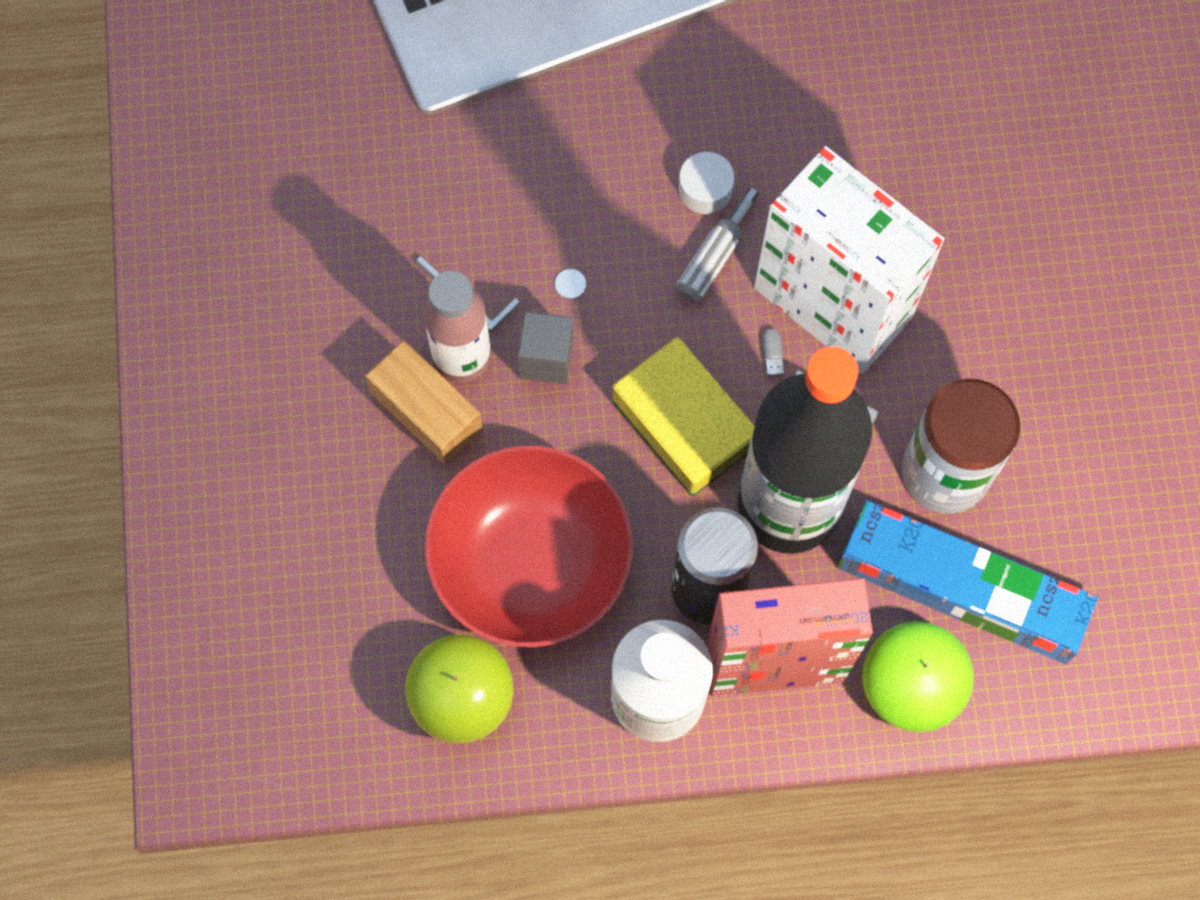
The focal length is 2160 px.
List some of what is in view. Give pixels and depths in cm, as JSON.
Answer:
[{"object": "can", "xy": [960, 445], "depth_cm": 147.1}, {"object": "box", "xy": [845, 258], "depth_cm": 147.0}]

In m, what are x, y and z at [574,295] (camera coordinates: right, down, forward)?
(-0.019, -0.117, 1.630)

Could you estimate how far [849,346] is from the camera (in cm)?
158.6

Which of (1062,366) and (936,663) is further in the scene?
(1062,366)

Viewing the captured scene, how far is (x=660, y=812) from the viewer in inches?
83.75

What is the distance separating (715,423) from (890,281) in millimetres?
178

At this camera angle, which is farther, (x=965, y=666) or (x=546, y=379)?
(x=546, y=379)

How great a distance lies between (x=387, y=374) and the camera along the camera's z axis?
1.569 metres

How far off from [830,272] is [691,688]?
306 mm

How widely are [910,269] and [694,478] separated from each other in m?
0.219

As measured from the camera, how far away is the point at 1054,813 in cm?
212.8

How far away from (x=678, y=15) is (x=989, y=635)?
53.8cm

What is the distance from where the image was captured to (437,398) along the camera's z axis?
156.3 cm

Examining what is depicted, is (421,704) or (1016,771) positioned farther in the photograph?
(1016,771)

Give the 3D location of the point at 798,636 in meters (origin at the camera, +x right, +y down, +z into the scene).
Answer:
(0.127, 0.119, 1.381)

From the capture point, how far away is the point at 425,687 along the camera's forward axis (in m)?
1.480

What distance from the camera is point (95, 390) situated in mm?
2252

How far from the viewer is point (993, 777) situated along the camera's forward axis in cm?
213.8
